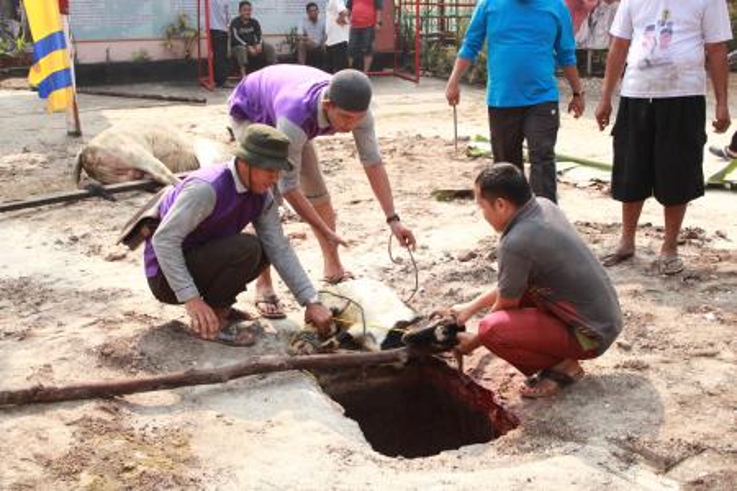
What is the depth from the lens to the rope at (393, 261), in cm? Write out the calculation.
Edges: (389, 231), (410, 301)
True span across the line of sight ≈ 41.9 cm
Span in pixels = √((410 - 389)² + (301 - 231)²) = 73 px
Focal length ≈ 920 px
Distance from the camera = focal length · true span / span in pixels = 920 · 41.9 / 73 = 528.1 cm
